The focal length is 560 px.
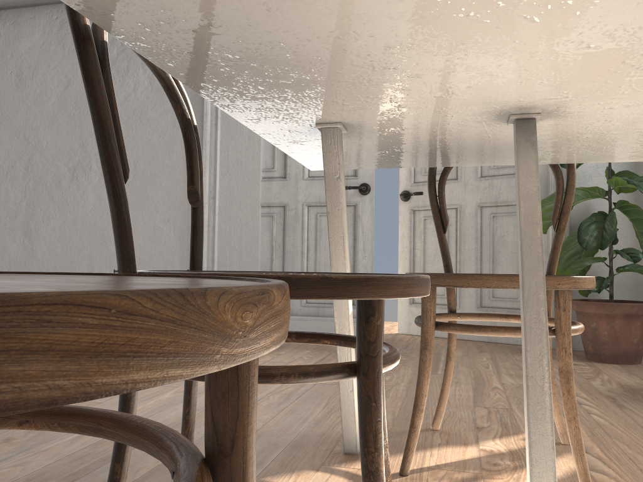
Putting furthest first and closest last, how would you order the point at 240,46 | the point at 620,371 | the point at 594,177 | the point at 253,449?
the point at 594,177, the point at 620,371, the point at 240,46, the point at 253,449

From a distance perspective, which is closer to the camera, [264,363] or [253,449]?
[253,449]

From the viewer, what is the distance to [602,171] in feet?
10.9

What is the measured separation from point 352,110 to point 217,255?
9.78 ft

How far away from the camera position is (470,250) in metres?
3.68

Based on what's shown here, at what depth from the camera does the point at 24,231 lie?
4.27 metres

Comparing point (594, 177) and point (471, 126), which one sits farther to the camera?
point (594, 177)

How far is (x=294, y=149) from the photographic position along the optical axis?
137cm

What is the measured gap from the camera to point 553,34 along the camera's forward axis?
0.68m

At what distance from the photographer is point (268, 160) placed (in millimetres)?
3868

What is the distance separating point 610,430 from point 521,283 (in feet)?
3.24

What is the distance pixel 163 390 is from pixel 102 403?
0.84 ft

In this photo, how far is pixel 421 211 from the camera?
392 centimetres

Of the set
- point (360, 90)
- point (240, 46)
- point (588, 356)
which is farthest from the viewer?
point (588, 356)

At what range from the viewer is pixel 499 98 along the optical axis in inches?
37.0

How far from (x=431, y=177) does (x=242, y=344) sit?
58.5 inches

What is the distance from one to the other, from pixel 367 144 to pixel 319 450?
0.77m

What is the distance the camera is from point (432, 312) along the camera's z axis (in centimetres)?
126

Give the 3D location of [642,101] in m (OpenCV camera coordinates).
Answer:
(0.55, -0.24, 0.95)

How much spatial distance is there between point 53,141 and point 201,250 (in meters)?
3.80

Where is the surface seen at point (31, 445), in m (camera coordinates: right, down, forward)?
(-0.73, 0.50, 1.40)

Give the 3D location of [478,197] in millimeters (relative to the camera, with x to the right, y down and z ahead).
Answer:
(1030, -318, 3661)

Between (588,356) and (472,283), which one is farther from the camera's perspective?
(588,356)
